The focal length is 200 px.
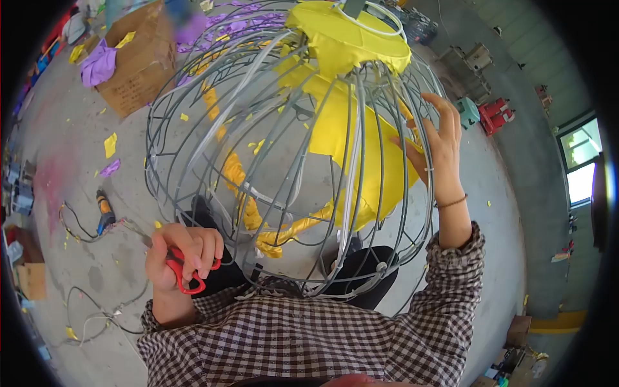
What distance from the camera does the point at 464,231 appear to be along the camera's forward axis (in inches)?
9.47

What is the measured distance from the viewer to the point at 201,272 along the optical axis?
0.634 feet

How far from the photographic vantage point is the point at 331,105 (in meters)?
0.292

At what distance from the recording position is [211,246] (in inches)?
8.01

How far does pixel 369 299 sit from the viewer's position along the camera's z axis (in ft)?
1.630

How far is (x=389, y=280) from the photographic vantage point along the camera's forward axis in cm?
51.5
